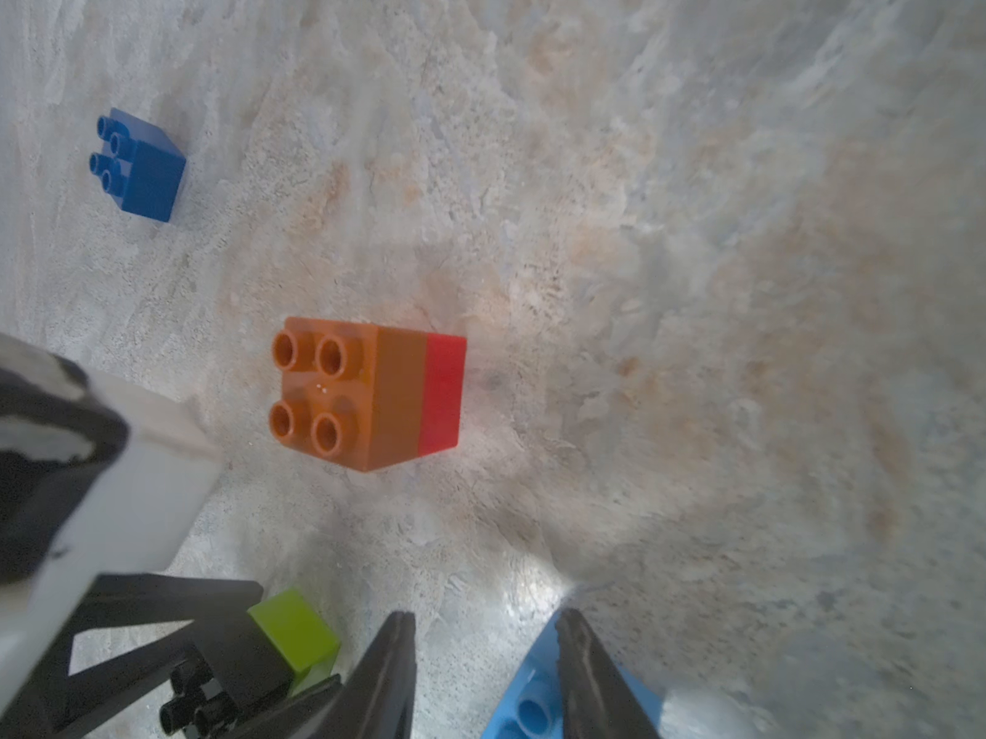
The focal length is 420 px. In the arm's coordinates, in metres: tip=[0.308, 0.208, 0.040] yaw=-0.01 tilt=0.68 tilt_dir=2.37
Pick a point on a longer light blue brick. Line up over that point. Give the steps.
Longer light blue brick: at (524, 696)
Where the gripper would land: (532, 578)
Error right in the picture ≈ 0.007 m
Error up in the picture ≈ -0.016 m
Picture right, in the arm's axes = (cos(yaw), sin(yaw)) = (cos(-0.01), sin(-0.01)) = (1.000, -0.010)
Picture up, in the arm's axes = (-sin(yaw), cos(yaw)) = (0.010, 1.000)
Move = error right * picture right + error up * picture up = 0.007 * (1.000, -0.010) + (-0.016) * (0.010, 1.000) = (0.007, -0.016) m
Goal = tip + move = (0.308, 0.208) + (0.007, -0.016) = (0.315, 0.192) m
Length of the move = sqrt(0.007^2 + (-0.016)^2) = 0.017 m
Lined up already (within 0.02 m)? 0.017 < 0.02, so yes
